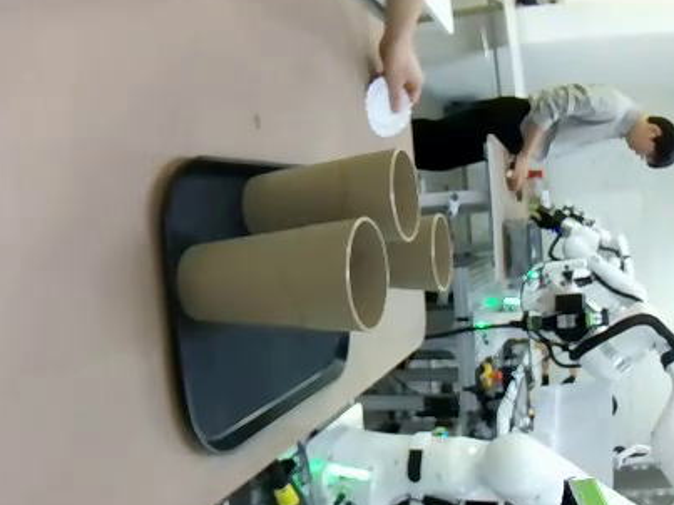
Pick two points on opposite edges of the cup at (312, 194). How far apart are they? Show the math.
True span ≈ 17.1 cm
Edges: (243, 194), (417, 194)
Apparent span = 417 − 243 = 174 px
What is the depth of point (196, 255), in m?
0.48
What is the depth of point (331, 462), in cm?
103.4
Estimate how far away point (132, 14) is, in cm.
41.9
